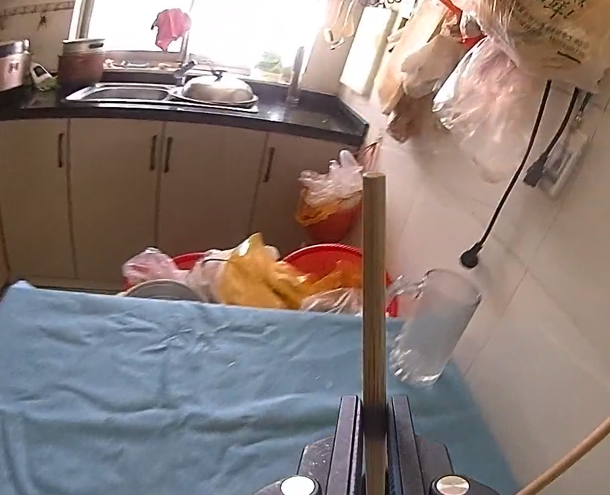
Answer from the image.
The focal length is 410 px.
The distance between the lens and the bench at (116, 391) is 41.6 cm.
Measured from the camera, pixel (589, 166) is 47.9 cm away.
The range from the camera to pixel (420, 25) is 91.3 cm.
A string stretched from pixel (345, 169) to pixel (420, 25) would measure 49.9 cm.
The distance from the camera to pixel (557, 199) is 53.9 cm.
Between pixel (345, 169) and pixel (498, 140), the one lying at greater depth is pixel (345, 169).
